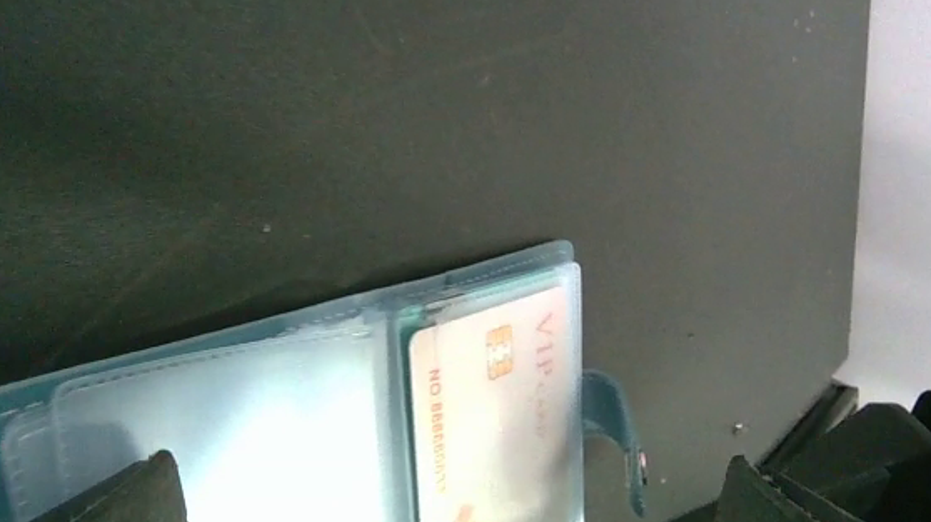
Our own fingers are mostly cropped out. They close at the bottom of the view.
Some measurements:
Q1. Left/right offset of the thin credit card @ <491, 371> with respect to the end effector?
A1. Right by 0.9 centimeters

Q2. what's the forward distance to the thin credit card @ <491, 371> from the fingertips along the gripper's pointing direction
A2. 5.0 centimeters

